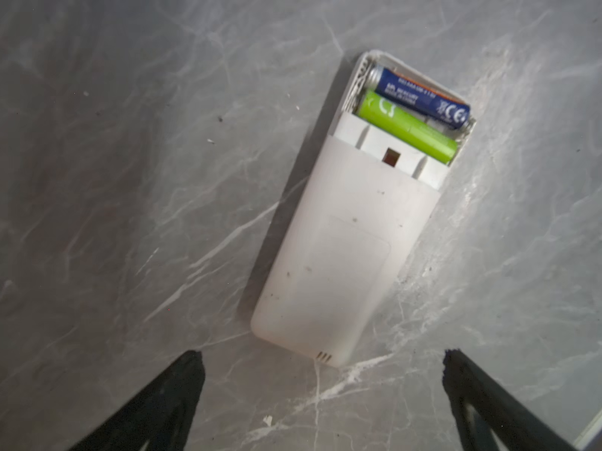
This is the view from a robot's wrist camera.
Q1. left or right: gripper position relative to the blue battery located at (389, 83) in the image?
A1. Left.

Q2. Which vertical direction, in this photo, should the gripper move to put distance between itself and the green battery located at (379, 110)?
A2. Down.

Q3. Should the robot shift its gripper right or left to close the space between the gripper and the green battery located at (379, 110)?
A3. Right.

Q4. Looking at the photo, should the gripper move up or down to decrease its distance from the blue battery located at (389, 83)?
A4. Up.

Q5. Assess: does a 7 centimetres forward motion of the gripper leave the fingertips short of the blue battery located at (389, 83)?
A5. No.

